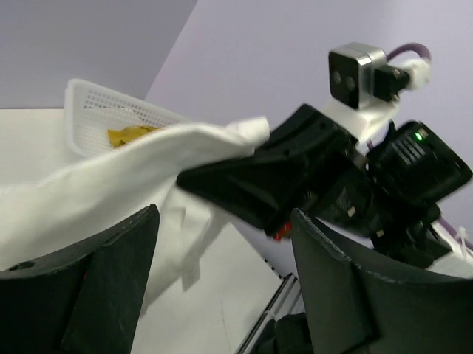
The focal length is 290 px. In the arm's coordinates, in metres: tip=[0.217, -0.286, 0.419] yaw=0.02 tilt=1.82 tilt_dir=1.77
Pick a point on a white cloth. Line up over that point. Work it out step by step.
White cloth: pixel (48, 214)
Spot straight below the gripper: below the image
Offset right in the image ~ -0.075 m
Offset up in the image ~ 0.000 m
Image right, in the arm's axes = (cos(yaw), sin(yaw)) = (cos(0.02), sin(0.02)) = (1.000, 0.020)
Image up, in the arm's axes = (-sin(yaw), cos(yaw)) = (-0.020, 1.000)
Move = offset right * image right + offset up * image up = -0.075 * (1.000, 0.020) + 0.000 * (-0.020, 1.000) = (-0.075, -0.002) m
Target = tip + move = (0.217, -0.286) + (-0.075, -0.002) = (0.142, -0.288) m
Distance to move = sqrt((-0.075)**2 + (-0.002)**2) = 0.075 m
Lined up before the move (within 0.02 m)? 0.075 >= 0.02, so no
